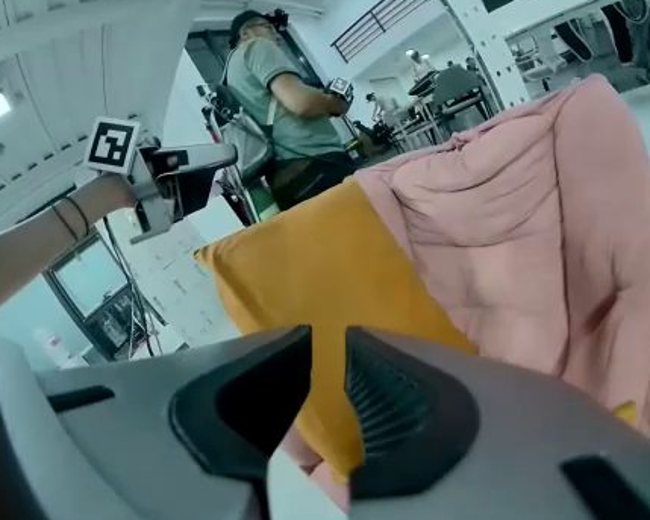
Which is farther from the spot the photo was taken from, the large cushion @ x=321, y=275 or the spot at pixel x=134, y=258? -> spot at pixel x=134, y=258
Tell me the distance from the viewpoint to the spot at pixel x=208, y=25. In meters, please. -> 2.605
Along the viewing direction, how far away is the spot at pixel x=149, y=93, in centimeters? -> 179.3
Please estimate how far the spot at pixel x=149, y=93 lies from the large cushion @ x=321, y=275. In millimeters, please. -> 3075
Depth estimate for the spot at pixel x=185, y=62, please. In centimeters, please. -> 251.8
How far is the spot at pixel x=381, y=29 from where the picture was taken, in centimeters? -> 354.1
